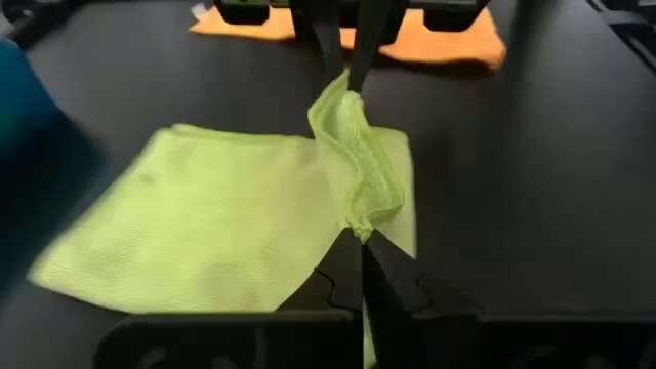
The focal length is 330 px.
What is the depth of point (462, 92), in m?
0.292
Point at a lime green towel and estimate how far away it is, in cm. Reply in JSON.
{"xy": [203, 237], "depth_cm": 21.8}
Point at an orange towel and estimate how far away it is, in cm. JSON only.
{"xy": [422, 46], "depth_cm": 33.7}
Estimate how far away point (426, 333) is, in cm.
5.3
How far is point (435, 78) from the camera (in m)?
0.310
